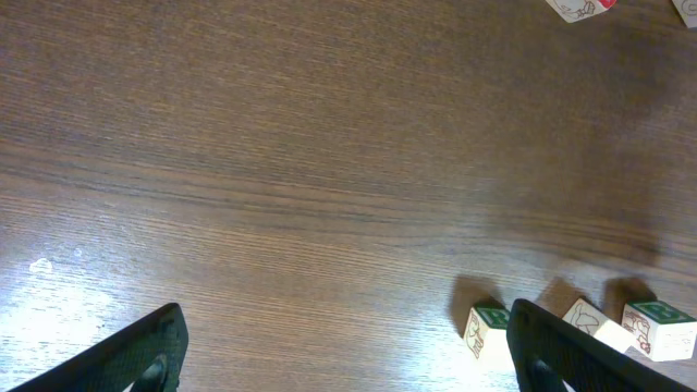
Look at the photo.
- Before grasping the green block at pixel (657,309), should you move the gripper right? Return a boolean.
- true
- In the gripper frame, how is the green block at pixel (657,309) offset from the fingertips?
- 0.233 m to the right; 0.121 m down; 0.130 m forward
